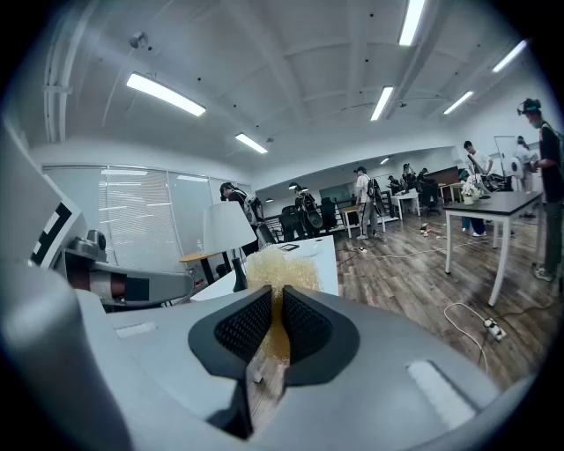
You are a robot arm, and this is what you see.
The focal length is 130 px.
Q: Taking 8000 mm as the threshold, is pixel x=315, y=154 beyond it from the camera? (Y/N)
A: N.
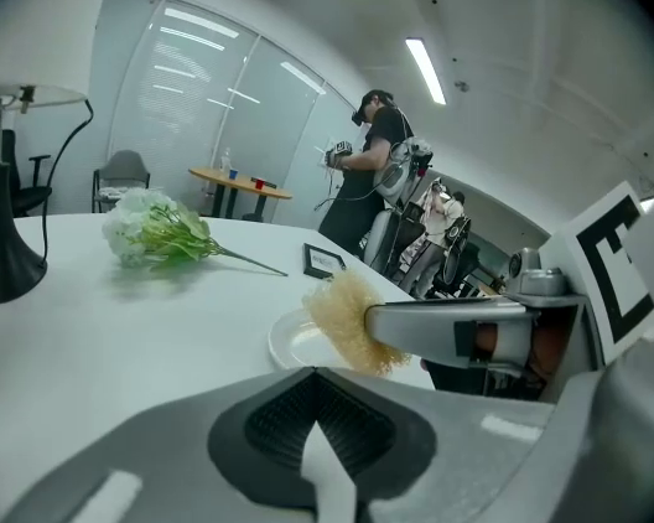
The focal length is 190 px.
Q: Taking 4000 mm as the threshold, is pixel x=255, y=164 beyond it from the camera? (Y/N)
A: N.
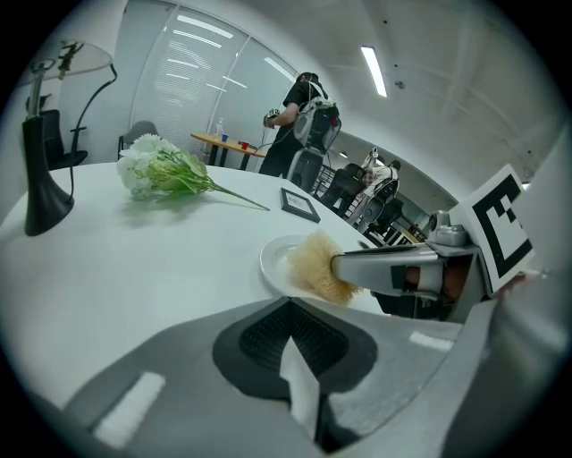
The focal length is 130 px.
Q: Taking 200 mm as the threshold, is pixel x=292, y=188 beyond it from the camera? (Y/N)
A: Y.
